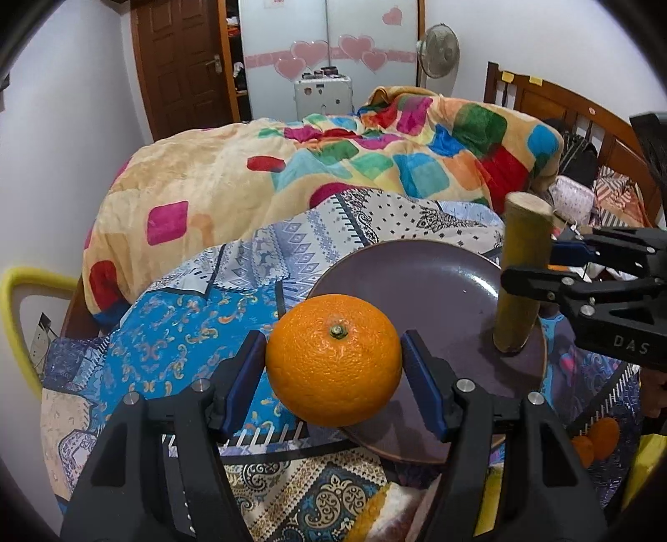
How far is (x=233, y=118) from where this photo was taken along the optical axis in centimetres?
150.5

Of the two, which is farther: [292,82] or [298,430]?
[292,82]

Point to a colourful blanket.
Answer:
[333, 166]

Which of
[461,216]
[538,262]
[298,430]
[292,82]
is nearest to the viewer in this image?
[538,262]

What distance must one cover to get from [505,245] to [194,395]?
6.79 inches

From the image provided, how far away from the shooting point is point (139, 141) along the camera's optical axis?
1.654 metres

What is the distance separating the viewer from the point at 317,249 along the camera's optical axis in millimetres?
354

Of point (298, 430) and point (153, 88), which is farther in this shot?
point (153, 88)

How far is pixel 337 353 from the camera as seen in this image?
0.096 meters

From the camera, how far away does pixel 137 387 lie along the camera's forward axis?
15.8cm

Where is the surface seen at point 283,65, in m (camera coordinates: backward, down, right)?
(-1.367, -1.444, -0.361)

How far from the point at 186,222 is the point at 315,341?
0.391 meters

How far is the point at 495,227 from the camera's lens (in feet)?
0.875

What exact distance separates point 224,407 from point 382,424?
108 millimetres

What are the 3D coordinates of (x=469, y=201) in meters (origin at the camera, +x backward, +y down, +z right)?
(-0.457, -0.136, 0.273)

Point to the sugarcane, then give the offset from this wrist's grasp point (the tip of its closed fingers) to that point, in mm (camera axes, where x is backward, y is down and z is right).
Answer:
[526, 239], offset (15, -51, 110)

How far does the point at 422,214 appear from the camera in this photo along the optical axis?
34.8 centimetres

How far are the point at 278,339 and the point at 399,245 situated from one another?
0.556 feet

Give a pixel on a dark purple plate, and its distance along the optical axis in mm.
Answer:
(417, 284), 218 mm

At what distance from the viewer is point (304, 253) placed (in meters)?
0.358
